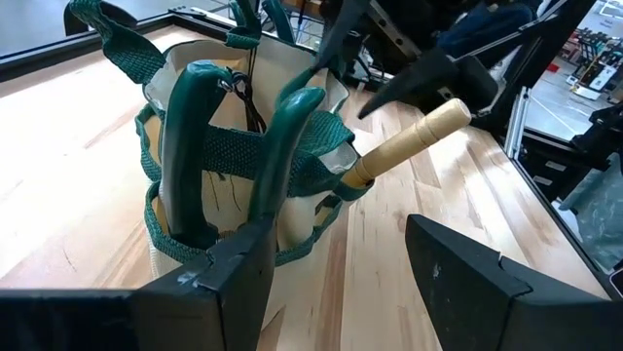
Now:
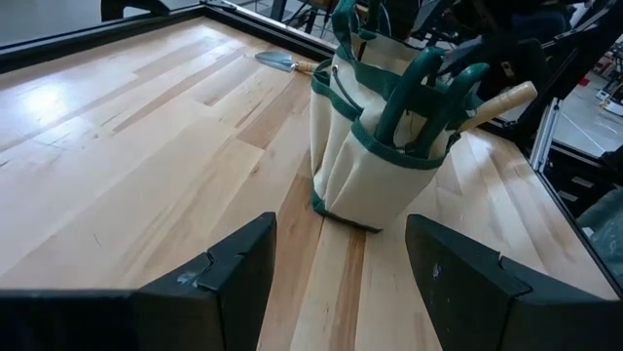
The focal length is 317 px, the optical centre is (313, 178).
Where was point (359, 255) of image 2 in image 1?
[341, 254]
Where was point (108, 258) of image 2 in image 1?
[83, 279]
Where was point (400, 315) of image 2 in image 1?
[384, 310]
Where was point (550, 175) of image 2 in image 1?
[524, 162]
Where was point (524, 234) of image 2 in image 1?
[502, 221]
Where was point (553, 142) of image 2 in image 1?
[525, 129]
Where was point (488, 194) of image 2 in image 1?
[465, 184]
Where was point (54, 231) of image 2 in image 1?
[24, 256]
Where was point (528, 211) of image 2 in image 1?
[505, 198]
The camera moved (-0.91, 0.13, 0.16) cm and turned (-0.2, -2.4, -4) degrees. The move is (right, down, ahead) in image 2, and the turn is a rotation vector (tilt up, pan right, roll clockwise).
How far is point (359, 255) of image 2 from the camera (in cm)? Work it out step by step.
Same point in image 1: (341, 254)
Lens distortion: small
With the camera's turn undone = (341, 254) rotated by (0.2, 2.4, 4) degrees = (349, 255)
Disparity in x = 349 - 359 = -10 px
Pixels from centre = 349 - 313 = 36 px
Depth = (focal length * move right - pixels from centre * move ahead) / disparity = (317 * (-0.91) - 36 * 0.16) / (-10) = (-288.47 - 5.76) / (-10) = -294.23 / (-10) = 29.4 cm
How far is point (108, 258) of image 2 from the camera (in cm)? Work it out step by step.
Same point in image 1: (83, 279)
Lens distortion: small
With the camera's turn undone = (83, 279) rotated by (0.2, 2.4, 4) degrees = (97, 260)
Disparity in x = 97 - 108 = -11 px
Pixels from centre = 97 - 313 = -216 px
Depth = (focal length * move right - pixels from centre * move ahead) / disparity = (317 * (-0.91) - (-216) * 0.16) / (-11) = (-288.47 - (-34.56)) / (-11) = -253.91 / (-11) = 23.1 cm
